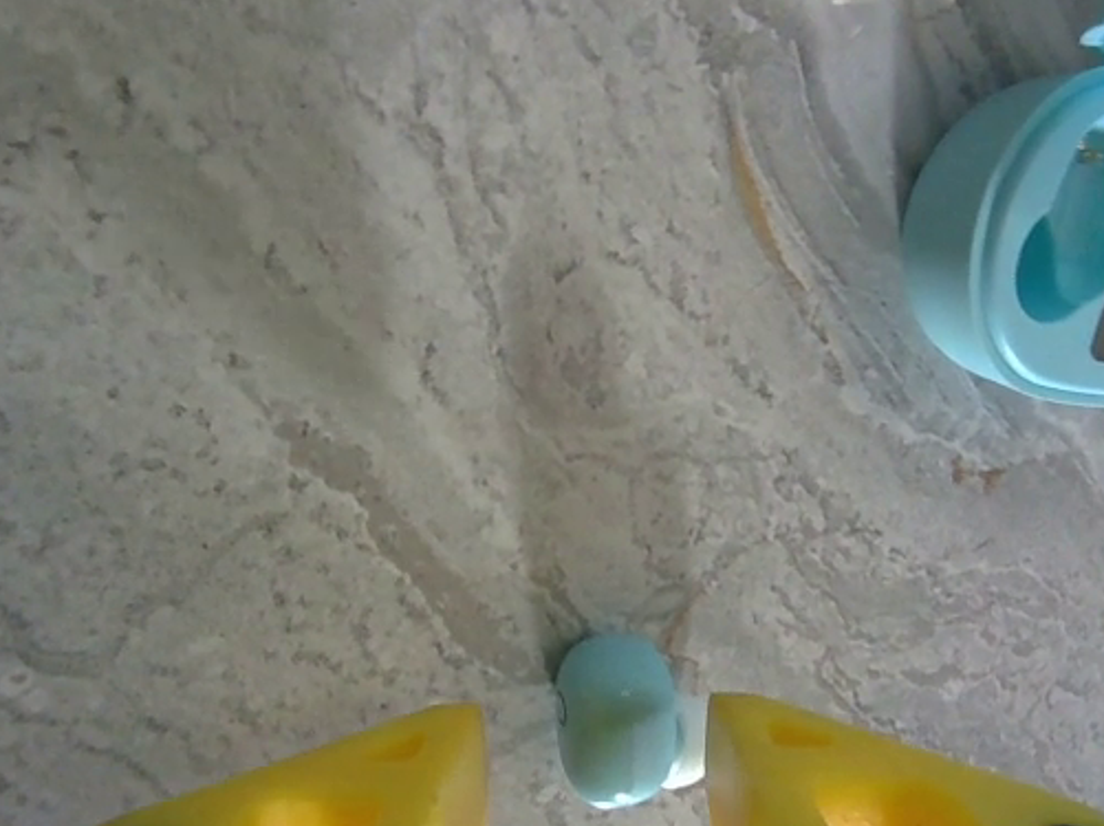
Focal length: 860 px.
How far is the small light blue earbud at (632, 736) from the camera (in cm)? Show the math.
Real size ~ 2.0 cm
Edges: (625, 634), (638, 803)
Apparent size = sqrt((638 - 625)**2 + (803 - 634)**2) = 169 px
Depth = focal length * real size / apparent size = 860 * 2.0 / 169 = 10.2 cm
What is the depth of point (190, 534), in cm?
8.7
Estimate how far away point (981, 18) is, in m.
0.11
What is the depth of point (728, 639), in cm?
12.1
